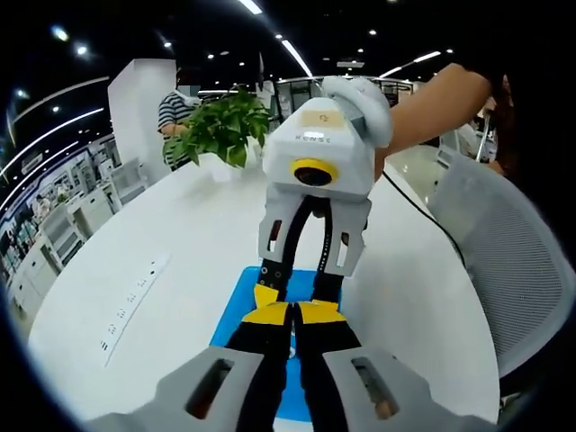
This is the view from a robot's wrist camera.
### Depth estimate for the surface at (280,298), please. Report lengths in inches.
5.7

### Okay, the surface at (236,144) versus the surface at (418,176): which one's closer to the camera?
surface at (236,144)

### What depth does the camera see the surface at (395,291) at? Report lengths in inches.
8.9

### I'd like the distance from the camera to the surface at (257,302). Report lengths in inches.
5.7

